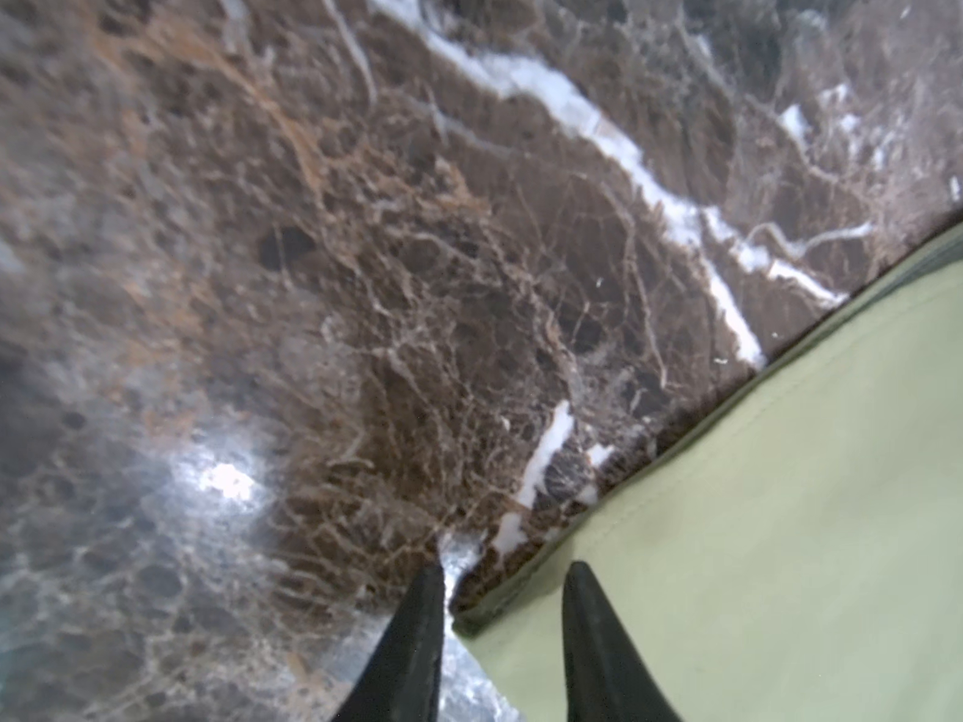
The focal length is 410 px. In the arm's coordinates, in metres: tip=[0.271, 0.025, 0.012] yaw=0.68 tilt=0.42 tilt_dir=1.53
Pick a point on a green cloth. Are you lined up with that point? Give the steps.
Green cloth: at (847, 562)
Where the gripper would land: (490, 569)
Gap right in the picture ≈ 0.124 m
Gap up in the picture ≈ -0.020 m
Picture right, in the arm's axes = (cos(yaw), sin(yaw)) = (cos(0.68), sin(0.68)) = (0.778, 0.629)
Picture up, in the arm's axes = (-sin(yaw), cos(yaw)) = (-0.629, 0.778)
Move = gap right × picture right + gap up × picture up = 0.124 × (0.778, 0.629) + (-0.020) × (-0.629, 0.778) = (0.109, 0.062) m
New position = tip + move = (0.271, 0.025) + (0.109, 0.062) = (0.380, 0.087) m
Distance to move = √(0.109² + 0.062²) = 0.125 m
Lined up (within 0.02 m)? 0.125 ≥ 0.02, so no
